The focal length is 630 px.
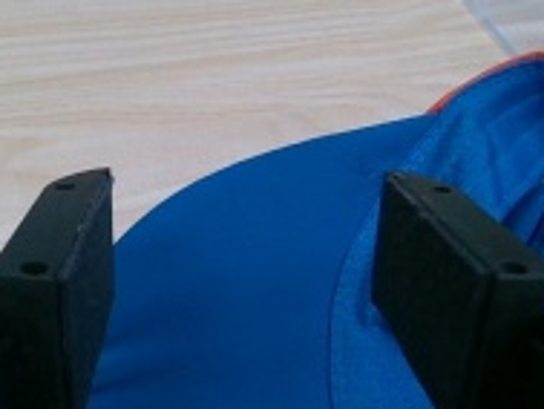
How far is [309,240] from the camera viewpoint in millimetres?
156

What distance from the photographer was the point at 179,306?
0.147 meters

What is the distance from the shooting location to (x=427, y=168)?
0.552 feet

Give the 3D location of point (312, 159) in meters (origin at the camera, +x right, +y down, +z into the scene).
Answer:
(0.010, -0.011, 0.162)

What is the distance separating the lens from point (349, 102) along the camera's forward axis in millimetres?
240

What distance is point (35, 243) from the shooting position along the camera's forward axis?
3.26 inches

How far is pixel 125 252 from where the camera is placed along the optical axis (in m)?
0.144

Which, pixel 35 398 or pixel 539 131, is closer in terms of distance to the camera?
pixel 35 398

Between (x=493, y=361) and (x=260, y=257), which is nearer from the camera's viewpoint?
(x=493, y=361)

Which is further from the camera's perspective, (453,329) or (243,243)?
(243,243)

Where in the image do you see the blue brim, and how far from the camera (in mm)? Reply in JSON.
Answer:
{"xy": [246, 352], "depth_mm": 150}

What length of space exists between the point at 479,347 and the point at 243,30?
201 millimetres

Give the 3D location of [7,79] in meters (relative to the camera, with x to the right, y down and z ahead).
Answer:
(-0.098, -0.046, 0.223)

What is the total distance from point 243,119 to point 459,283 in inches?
5.94

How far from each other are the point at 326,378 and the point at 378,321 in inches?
0.80

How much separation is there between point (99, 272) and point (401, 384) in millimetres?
92

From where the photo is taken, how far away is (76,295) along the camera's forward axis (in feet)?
0.266

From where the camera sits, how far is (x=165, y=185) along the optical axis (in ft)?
0.666
